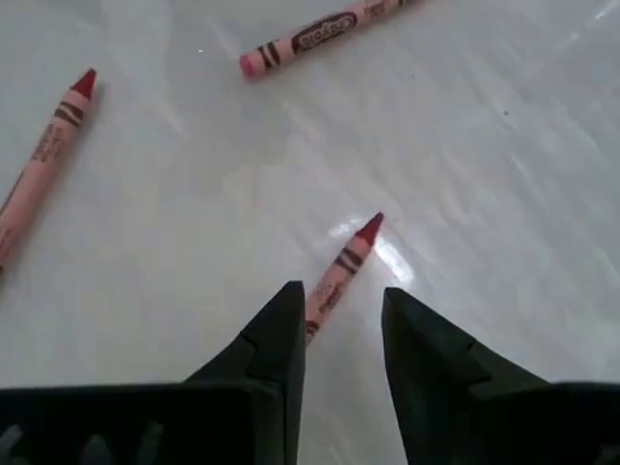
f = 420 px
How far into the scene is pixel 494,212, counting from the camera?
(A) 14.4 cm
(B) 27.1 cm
A
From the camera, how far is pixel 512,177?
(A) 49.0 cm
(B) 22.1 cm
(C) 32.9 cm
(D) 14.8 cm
D
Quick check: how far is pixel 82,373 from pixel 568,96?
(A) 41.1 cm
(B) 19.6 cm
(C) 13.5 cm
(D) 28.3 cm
B
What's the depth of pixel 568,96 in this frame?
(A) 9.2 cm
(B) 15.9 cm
B
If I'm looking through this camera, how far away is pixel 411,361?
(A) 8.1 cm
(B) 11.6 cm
A
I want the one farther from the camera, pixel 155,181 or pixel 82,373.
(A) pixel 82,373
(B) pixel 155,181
B
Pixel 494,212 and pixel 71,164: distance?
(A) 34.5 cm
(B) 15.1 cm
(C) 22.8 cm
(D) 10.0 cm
B
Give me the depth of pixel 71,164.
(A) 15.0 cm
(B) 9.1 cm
A
